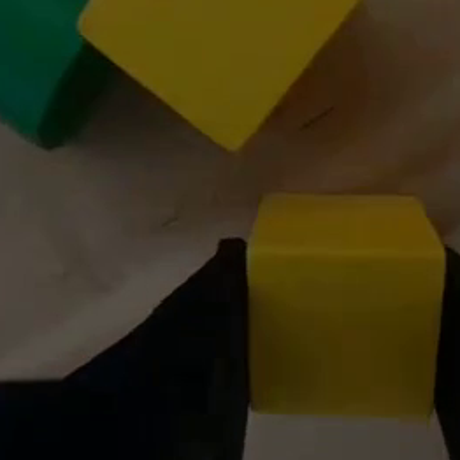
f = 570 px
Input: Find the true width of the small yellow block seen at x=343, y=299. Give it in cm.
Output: 2.8 centimeters
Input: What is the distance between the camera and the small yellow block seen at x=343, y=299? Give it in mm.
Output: 84 millimeters
